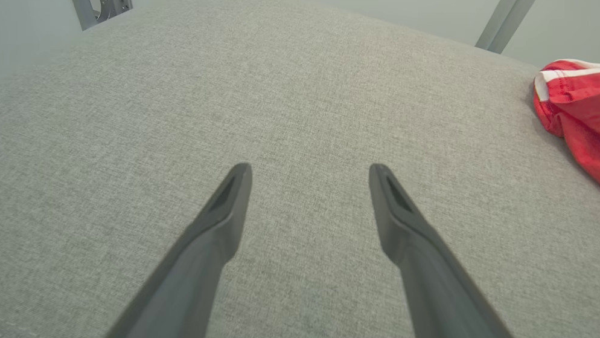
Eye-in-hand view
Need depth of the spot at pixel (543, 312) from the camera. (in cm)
Roughly 15.6 centimeters
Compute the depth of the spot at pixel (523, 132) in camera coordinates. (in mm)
Roughly 248 millimeters
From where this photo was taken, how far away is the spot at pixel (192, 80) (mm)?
Roughly 235 millimeters
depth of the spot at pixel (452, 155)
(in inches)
Roughly 8.5 inches
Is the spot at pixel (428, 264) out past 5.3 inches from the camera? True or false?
False
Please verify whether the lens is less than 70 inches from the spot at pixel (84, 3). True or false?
True
